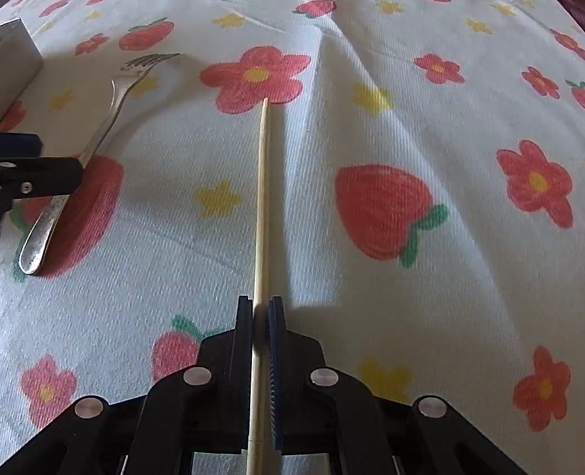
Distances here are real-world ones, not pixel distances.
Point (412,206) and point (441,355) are sixty-seven millimetres apart.
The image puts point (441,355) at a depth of one hundred twenty millimetres.
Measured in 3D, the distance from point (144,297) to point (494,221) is one hundred sixty-one millimetres.
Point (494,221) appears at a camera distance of one hundred forty-five millimetres.
